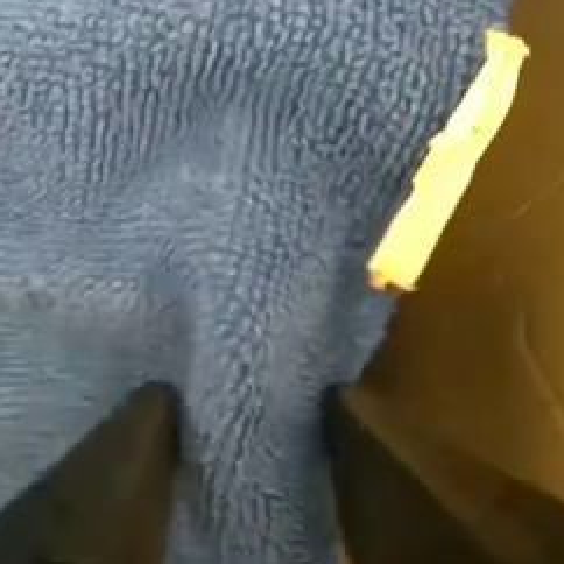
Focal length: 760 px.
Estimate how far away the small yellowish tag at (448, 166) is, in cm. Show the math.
Real size ≈ 3.4 cm
Edge pixels: (386, 290), (514, 39)
Size in the image = sqrt((514 - 386)^2 + (290 - 39)^2) = 282 px
Depth = focal length * real size / size in the image = 760 * 3.4 / 282 = 9.2 cm
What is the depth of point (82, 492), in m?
0.072
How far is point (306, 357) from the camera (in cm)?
9.7
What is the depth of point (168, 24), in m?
0.091
